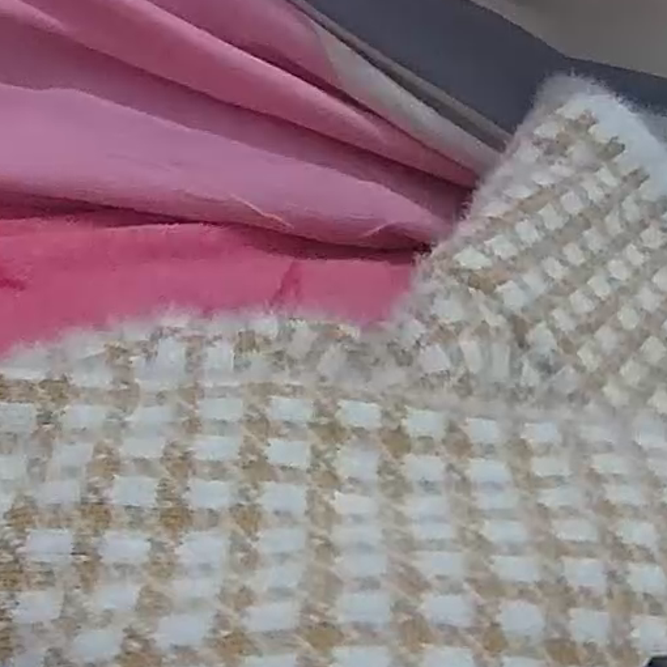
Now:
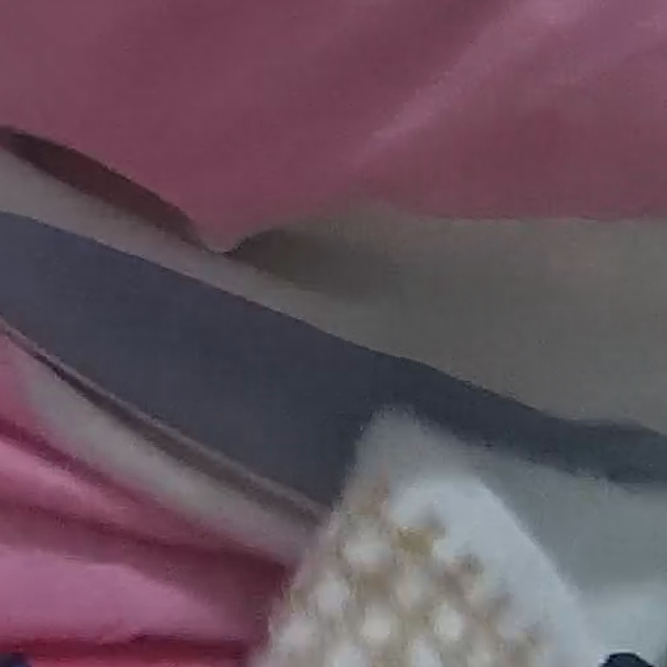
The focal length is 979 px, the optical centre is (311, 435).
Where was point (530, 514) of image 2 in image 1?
[655, 136]
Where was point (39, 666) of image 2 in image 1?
[314, 256]
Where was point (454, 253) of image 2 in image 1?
out of view
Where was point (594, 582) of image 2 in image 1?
out of view
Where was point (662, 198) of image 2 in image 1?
out of view
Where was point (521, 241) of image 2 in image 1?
out of view
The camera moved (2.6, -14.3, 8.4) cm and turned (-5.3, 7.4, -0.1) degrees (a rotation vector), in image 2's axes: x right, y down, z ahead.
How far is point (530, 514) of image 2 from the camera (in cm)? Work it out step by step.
Match in image 1: (655, 136)
Lens distortion: too large to triangulate
Depth ≈ 21.4 cm
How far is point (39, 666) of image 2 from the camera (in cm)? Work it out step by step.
Match in image 1: (314, 256)
Lens distortion: too large to triangulate
Depth ≈ 22.4 cm
